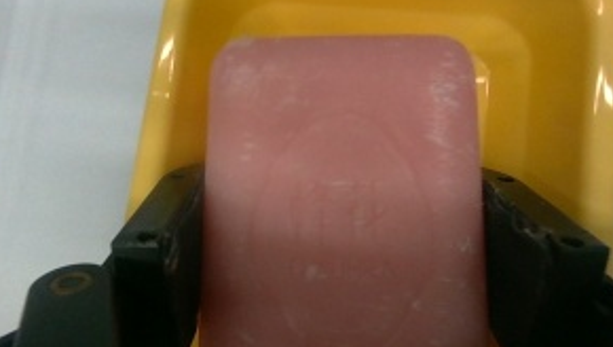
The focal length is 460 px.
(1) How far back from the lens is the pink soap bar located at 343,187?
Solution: Approx. 0.072 meters
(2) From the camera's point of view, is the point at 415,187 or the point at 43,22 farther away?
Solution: The point at 43,22
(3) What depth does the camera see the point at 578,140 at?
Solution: Approx. 0.089 meters
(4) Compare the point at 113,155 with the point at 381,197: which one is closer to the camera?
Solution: The point at 381,197
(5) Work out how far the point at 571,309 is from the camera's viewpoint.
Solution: Approx. 0.067 meters
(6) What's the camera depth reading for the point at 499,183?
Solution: Approx. 0.083 meters
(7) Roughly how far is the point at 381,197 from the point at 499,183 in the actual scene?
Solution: Approx. 0.026 meters
